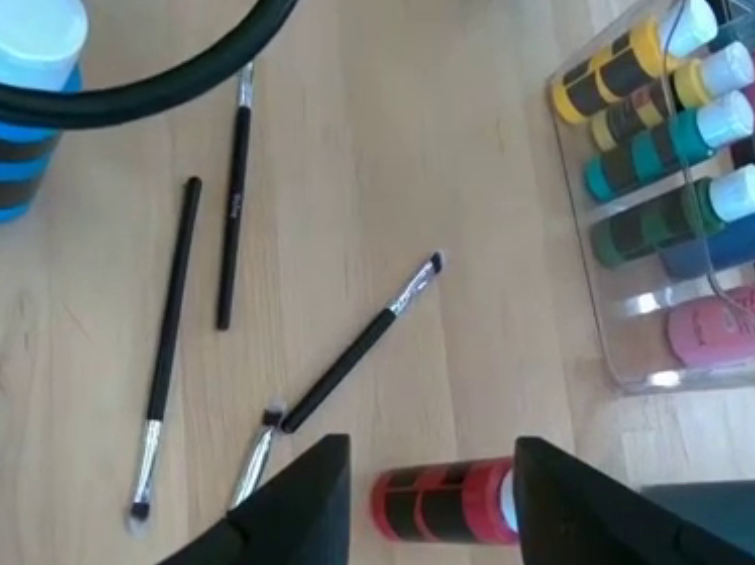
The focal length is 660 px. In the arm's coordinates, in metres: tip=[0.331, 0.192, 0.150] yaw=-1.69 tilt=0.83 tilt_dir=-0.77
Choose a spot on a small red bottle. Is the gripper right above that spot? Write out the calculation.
Small red bottle: at (441, 501)
Going straight down, the gripper lands at: (158, 502)
Offset right in the image ≈ 0.098 m
Offset up in the image ≈ 0.002 m
Image right, in the arm's axes = (cos(yaw), sin(yaw)) = (cos(-1.69), sin(-1.69)) = (-0.119, -0.993)
Image up, in the arm's axes = (-sin(yaw), cos(yaw)) = (0.993, -0.119)
Move = offset right · image right + offset up · image up = 0.098 · (-0.119, -0.993) + 0.002 · (0.993, -0.119) = (-0.010, -0.098) m
New position = tip + move = (0.331, 0.192) + (-0.010, -0.098) = (0.321, 0.094) m
Length of the move = √((-0.010)² + (-0.098)²) = 0.099 m
Lined up (within 0.02 m)? 0.099 ≥ 0.02, so no
